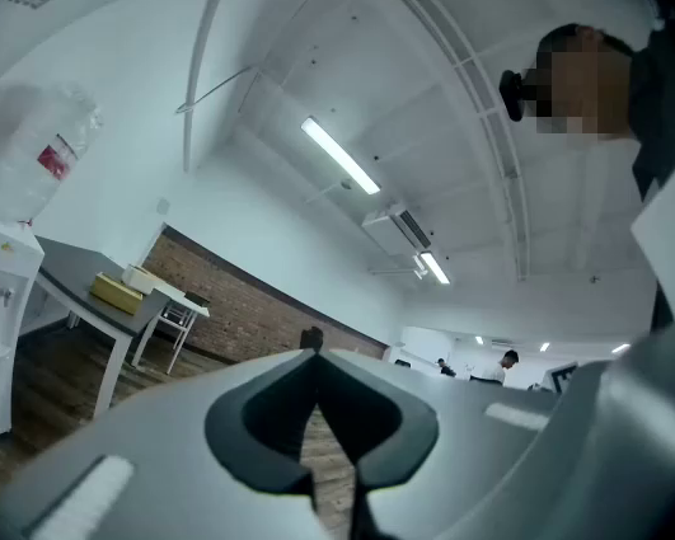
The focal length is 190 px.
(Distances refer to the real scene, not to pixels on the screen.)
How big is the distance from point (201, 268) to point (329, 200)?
222.0cm

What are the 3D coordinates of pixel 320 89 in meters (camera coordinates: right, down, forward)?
(-0.128, -2.022, 1.645)

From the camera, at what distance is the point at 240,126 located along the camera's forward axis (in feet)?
6.736

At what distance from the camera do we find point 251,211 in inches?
100.32

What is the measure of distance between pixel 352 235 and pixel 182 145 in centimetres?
308.9

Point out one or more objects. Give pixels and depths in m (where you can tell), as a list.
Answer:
- yellow box (117,291)
- cream box (144,275): 0.826 m

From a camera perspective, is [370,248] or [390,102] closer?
[390,102]

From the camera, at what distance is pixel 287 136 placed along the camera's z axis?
2253 mm

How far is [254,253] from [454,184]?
293.5 cm

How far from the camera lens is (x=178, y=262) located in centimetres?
199.9

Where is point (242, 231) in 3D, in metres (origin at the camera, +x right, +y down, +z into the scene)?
(-1.337, -0.534, 2.466)

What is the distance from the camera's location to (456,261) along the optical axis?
145.71 inches

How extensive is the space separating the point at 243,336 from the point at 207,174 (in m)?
2.388

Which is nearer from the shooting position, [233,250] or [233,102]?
[233,102]

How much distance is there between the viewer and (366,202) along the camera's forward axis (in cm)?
301.1

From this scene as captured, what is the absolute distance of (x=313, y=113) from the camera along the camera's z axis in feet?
6.355

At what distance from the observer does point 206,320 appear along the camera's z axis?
87.71 inches
